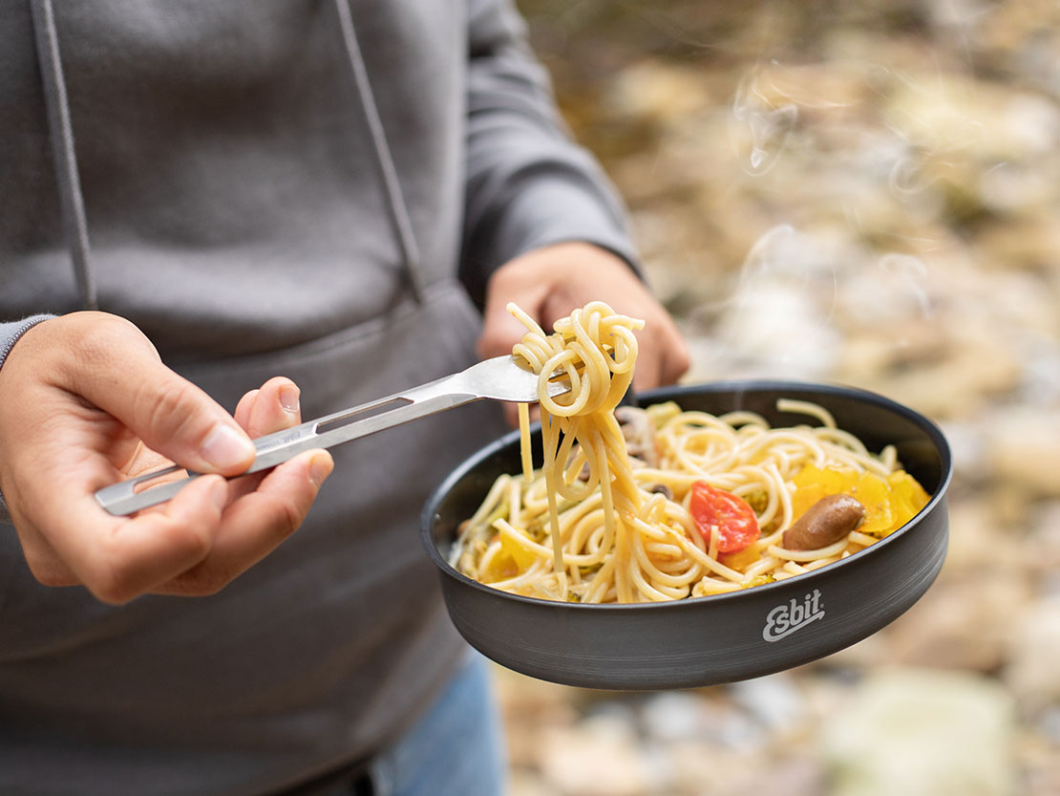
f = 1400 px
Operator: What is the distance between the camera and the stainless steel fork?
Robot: approximately 15.4 in
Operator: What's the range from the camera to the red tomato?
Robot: approximately 19.3 in
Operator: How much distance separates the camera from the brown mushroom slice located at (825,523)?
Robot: approximately 18.2 in
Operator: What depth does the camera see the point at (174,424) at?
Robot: approximately 15.1 in
